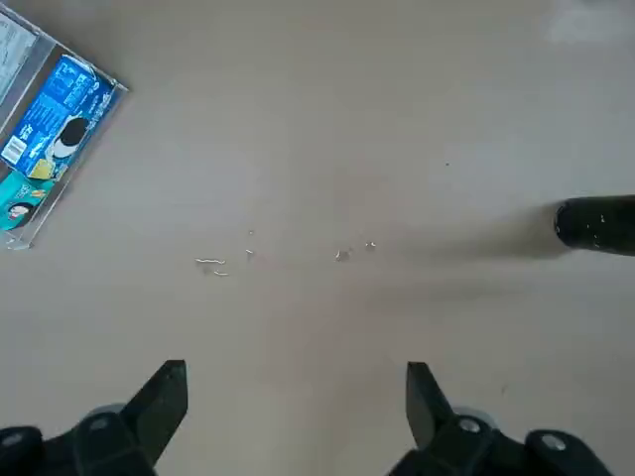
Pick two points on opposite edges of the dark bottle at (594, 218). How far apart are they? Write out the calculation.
Actual span ~ 7.9 cm
Endpoints: (594, 197), (594, 250)
Apparent span = 250 - 197 = 53 px
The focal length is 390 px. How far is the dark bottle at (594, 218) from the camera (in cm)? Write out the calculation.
Depth = focal length * actual span / apparent span = 390 * 7.9 / 53 = 58.1 cm
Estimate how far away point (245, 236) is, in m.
0.634
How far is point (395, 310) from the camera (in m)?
0.651
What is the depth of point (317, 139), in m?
0.623
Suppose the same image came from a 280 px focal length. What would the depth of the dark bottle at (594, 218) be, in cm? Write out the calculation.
Depth = focal length * actual span / apparent span = 280 * 7.9 / 53 = 41.7 cm
